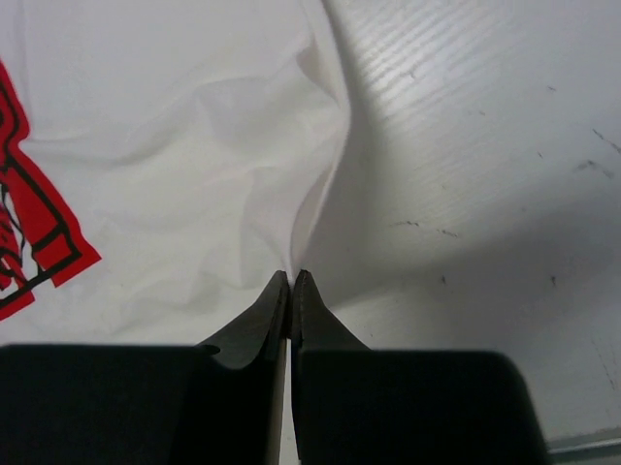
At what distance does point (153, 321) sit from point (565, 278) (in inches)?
10.32

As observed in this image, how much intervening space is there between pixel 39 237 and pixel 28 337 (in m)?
0.105

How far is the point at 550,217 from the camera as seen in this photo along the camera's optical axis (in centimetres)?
17.7

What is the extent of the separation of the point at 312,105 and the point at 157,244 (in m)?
0.143

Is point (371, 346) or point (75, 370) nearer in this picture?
point (75, 370)

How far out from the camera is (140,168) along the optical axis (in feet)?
0.822

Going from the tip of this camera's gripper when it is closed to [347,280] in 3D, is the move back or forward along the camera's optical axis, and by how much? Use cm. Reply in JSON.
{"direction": "forward", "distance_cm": 7.1}

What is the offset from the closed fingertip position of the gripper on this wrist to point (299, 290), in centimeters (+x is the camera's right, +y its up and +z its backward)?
(0.3, 0.0, 3.1)

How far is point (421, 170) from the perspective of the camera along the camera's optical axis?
19.1 centimetres

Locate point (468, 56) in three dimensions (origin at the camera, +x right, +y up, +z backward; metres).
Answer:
(0.072, 0.083, -0.172)

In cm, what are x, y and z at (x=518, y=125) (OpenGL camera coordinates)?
(9.5, 5.2, -17.2)

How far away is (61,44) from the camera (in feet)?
0.816

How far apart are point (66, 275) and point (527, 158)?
0.332 meters

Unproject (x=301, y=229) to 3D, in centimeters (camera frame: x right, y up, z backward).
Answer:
(-0.6, 0.5, -22.2)

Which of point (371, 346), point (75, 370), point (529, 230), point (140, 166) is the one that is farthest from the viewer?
point (140, 166)

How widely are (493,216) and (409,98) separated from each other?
0.071 meters

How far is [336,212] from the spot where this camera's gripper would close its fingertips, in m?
0.073

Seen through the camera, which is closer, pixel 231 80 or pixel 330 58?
pixel 330 58

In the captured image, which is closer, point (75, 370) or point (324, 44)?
point (75, 370)

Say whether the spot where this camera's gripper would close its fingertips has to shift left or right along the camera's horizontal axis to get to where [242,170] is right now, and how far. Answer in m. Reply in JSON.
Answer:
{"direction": "left", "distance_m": 0.034}

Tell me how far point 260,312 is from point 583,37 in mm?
173

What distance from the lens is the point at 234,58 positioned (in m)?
0.210

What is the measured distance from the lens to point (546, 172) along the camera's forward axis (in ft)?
0.567

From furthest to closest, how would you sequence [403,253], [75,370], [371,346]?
[371,346] → [403,253] → [75,370]

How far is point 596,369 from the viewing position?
18.7cm

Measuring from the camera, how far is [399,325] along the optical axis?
0.713 feet

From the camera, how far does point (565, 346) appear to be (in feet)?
0.621
